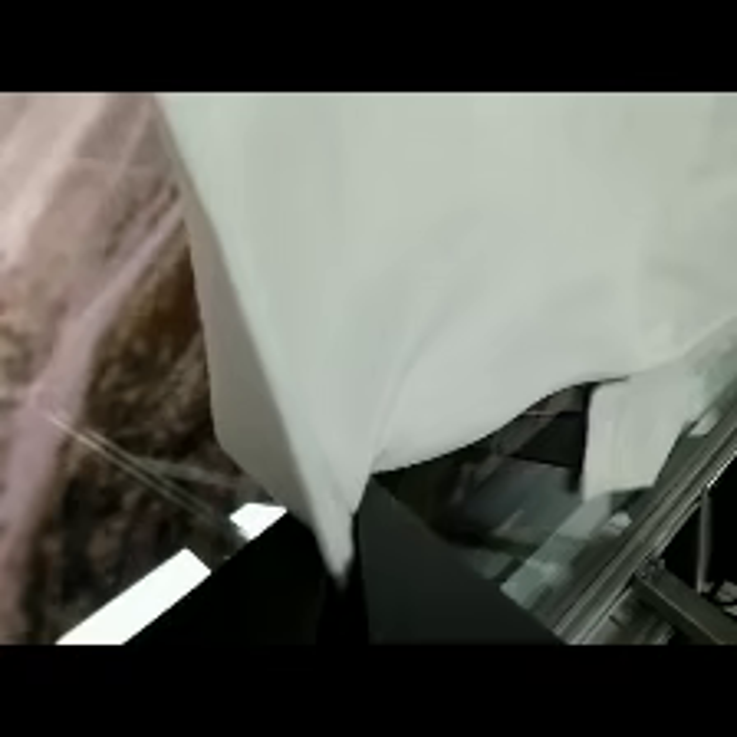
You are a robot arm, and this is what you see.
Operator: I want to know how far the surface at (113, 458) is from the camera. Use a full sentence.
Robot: The estimated depth of the surface at (113, 458) from the camera is 28.6 cm.
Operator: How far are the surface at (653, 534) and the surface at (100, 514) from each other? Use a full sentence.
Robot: The distance of the surface at (653, 534) from the surface at (100, 514) is about 51.8 cm.
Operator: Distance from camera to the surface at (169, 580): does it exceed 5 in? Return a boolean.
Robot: True
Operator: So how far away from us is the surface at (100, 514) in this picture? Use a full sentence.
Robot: Relative to the camera, the surface at (100, 514) sits at a depth of 28.8 cm.
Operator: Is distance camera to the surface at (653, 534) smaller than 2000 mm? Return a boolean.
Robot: True
